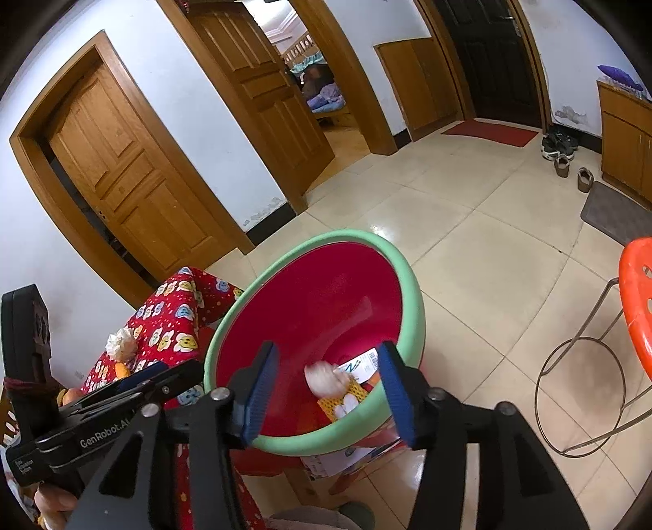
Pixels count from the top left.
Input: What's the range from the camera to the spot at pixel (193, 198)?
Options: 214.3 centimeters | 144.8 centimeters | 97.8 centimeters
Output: 144.8 centimeters
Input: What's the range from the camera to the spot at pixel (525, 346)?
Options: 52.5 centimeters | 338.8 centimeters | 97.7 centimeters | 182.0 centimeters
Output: 52.5 centimeters
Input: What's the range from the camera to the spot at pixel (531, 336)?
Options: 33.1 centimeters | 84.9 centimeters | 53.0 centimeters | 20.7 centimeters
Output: 53.0 centimeters
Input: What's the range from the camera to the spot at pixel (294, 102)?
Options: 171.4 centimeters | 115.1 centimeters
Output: 171.4 centimeters
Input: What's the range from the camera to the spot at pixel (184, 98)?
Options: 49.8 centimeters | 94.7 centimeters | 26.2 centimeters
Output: 94.7 centimeters
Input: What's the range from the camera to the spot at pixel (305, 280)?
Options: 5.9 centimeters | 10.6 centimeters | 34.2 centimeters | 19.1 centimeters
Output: 34.2 centimeters
